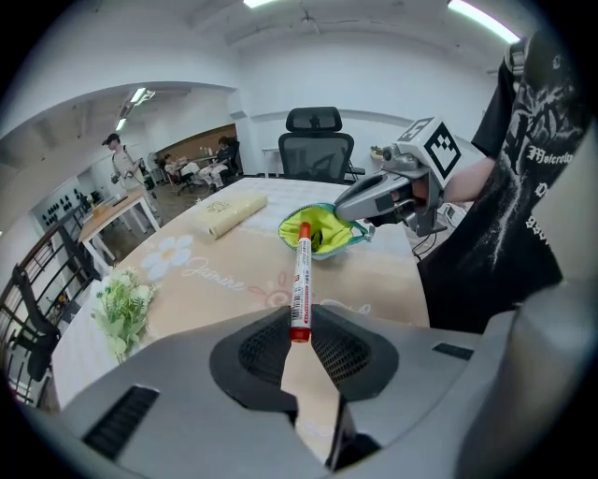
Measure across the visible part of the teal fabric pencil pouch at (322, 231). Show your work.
Physical span ≈ 7.4 cm
Edge pixels: (310, 204), (332, 253)
Span in the image = √((332 − 310)² + (253 − 204)²) = 54 px
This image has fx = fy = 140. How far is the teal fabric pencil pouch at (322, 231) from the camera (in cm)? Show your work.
Depth = focal length × physical span / span in the image = 140 × 7.4 / 54 = 19.2 cm
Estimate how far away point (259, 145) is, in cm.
297.3
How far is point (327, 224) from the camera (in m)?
0.192
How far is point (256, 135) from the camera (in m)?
2.841
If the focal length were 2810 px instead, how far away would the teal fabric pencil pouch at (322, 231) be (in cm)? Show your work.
Depth = focal length × physical span / span in the image = 2810 × 7.4 / 54 = 385.1 cm
